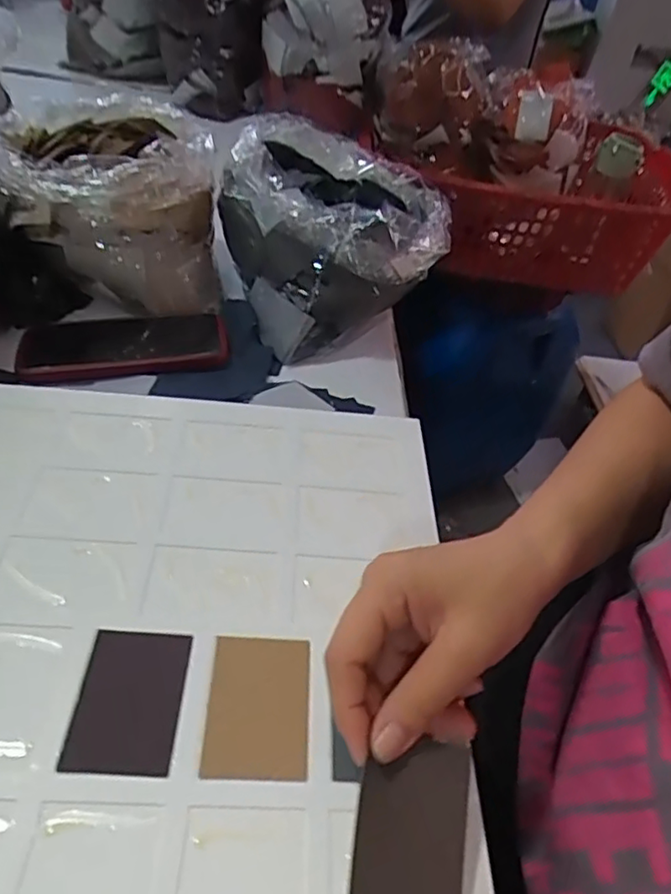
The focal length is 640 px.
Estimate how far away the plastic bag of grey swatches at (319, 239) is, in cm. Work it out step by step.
Endpoints: (286, 114), (286, 365)
True size ≈ 24.7 cm
Apparent size = 365 − 114 = 251 px
Distance = focal length × true size ÷ apparent size = 640 × 24.7 ÷ 251 = 63.0 cm
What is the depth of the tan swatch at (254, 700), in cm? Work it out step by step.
Endpoints: (254, 638), (254, 780)
True size ≈ 6.9 cm
Apparent size = 780 − 638 = 142 px
Distance = focal length × true size ÷ apparent size = 640 × 6.9 ÷ 142 = 31.1 cm
